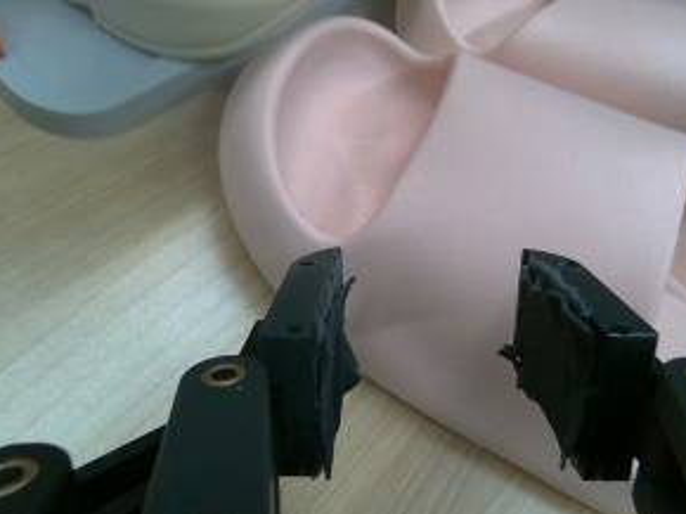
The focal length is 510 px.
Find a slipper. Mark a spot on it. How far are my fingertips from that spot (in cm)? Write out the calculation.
Where the fingertips would meet: pixel (427, 313), depth ≈ 11.2 cm
Slipper: pixel (382, 119), depth ≈ 17.7 cm
Ahead = object depth - fingertip depth = 17.7 - 11.2 = 6.5 cm
Right of the fingertips ≈ -0.9 cm
Down from the fingertips ≈ -6.3 cm
Total distance = √(ahead² + right² + down²) = √(6.5² + (-0.9)² + (-6.3)²) = 9.1 cm
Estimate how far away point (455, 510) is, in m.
0.161
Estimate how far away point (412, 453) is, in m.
0.164
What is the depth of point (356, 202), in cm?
16.3
